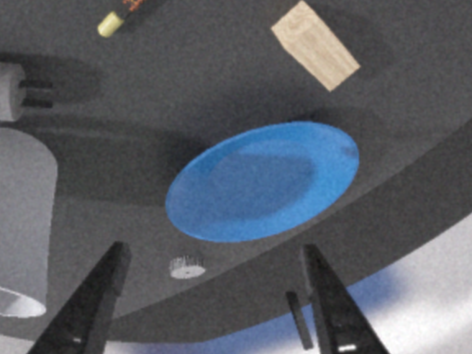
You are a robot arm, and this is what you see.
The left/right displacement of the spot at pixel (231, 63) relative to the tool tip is 0.8 centimeters right.
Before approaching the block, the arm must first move 5.0 centimeters right and 6.8 centimeters up.
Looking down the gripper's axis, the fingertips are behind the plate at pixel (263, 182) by 12.4 centimeters.
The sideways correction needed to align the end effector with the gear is 5.0 centimeters left.
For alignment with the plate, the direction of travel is right.
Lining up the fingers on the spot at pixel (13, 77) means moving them 9.8 centimeters left and 6.7 centimeters up.
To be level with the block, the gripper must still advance 6.8 centimeters.
